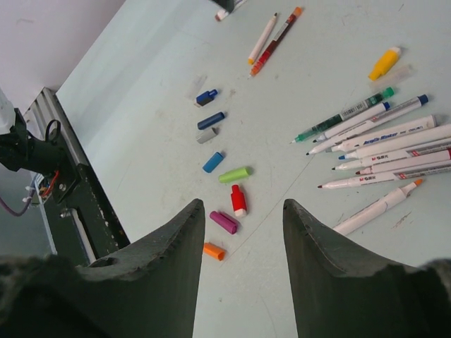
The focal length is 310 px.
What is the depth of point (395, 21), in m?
0.349
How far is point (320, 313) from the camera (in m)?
0.074
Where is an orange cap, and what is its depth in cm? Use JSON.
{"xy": [212, 250], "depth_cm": 36.5}
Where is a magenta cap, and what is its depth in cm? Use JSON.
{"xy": [226, 221], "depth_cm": 36.7}
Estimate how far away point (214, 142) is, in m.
0.432
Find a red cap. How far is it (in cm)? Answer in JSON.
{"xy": [238, 202], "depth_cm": 36.5}
